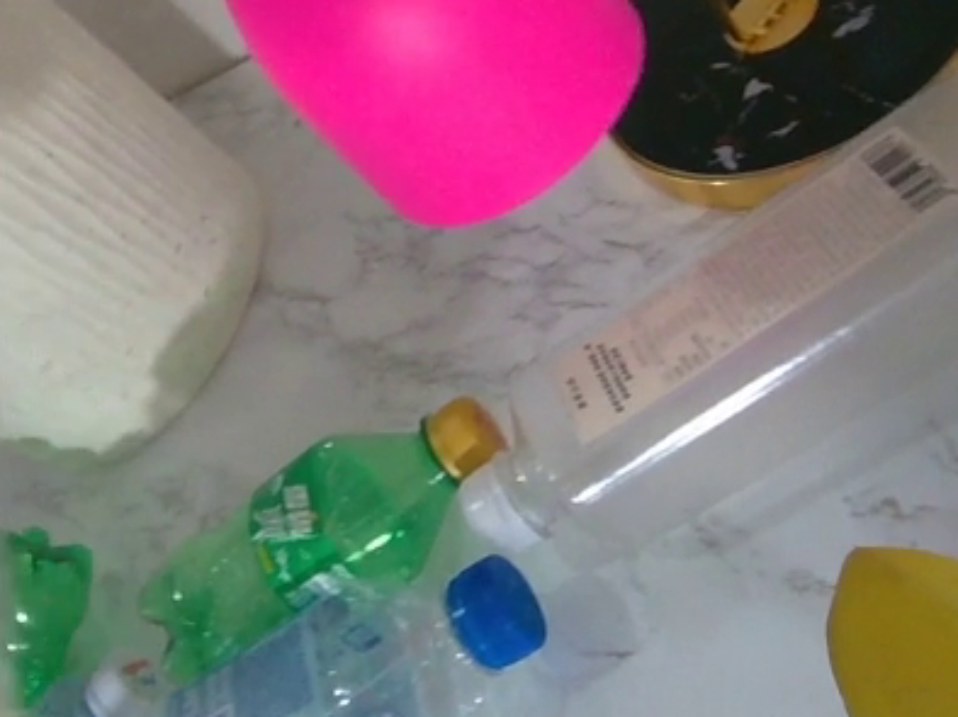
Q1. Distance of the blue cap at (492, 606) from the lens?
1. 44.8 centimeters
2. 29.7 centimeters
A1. 2

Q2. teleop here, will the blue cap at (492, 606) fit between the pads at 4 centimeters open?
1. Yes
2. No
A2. 1

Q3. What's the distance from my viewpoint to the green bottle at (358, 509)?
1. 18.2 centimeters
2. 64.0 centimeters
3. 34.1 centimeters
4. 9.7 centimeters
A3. 3

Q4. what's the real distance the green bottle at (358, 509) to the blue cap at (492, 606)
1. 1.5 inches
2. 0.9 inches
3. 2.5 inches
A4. 3

